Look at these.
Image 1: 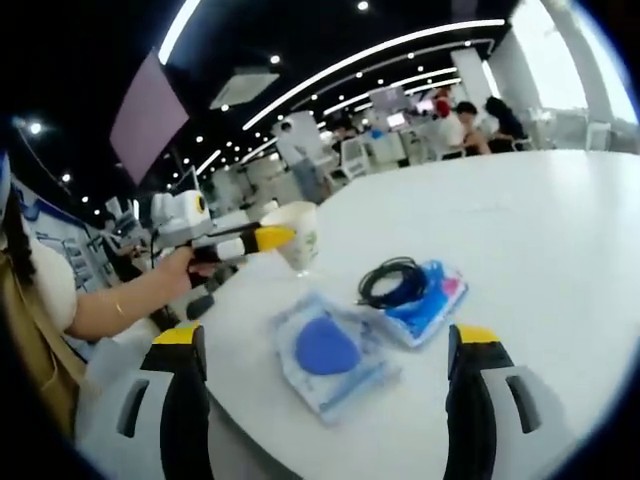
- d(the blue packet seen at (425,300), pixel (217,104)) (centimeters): 372
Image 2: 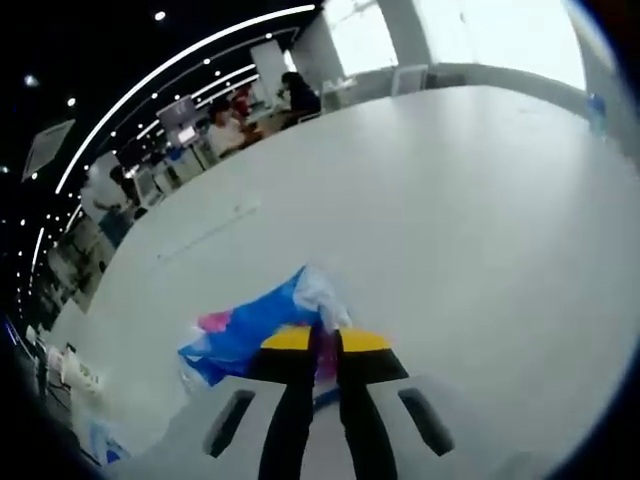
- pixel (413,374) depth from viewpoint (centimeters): 10
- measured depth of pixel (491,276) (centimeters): 12
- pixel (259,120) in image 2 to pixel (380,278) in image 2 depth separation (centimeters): 199
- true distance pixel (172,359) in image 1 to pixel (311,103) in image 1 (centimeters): 574
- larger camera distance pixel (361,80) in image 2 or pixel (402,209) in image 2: pixel (361,80) in image 2
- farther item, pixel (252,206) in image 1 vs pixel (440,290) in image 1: pixel (252,206) in image 1
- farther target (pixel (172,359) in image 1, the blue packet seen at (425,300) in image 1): blue packet seen at (425,300) in image 1
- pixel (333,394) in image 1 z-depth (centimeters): 18
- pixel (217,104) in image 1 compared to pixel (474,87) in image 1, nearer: pixel (217,104) in image 1
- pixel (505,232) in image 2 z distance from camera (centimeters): 14
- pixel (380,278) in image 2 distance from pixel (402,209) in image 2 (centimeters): 9
